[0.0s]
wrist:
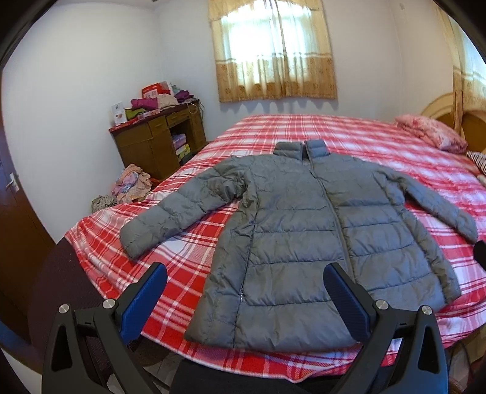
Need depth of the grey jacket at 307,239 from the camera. Estimated at 321 mm.
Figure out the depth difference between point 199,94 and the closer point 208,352 Just about 2116 mm.
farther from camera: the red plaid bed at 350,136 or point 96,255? Farther: the red plaid bed at 350,136
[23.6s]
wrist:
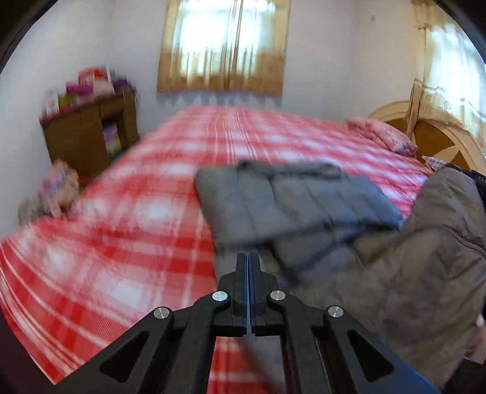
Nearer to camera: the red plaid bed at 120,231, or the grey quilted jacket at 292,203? Should be the red plaid bed.
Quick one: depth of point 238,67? The depth is 1793 mm.
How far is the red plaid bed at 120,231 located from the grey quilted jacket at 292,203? Around 305 mm.
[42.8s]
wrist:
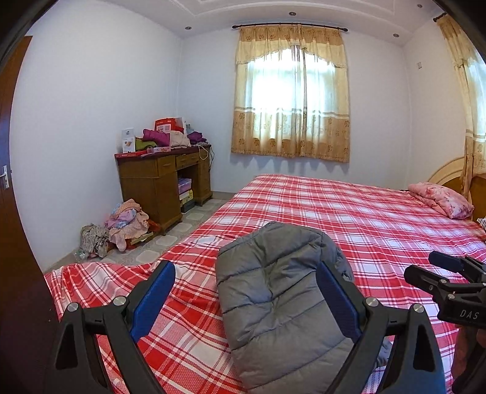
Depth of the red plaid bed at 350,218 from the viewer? About 707 mm from the camera.
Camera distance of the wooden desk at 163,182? Maybe 1636 mm.
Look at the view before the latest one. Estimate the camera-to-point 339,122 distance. Looks like 2240 mm.
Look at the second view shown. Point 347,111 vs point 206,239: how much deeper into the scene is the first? It's 1829 mm deeper.
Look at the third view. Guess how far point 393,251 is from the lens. About 468 mm from the camera.
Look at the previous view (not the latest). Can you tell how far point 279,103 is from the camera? I'd say 2127 mm.
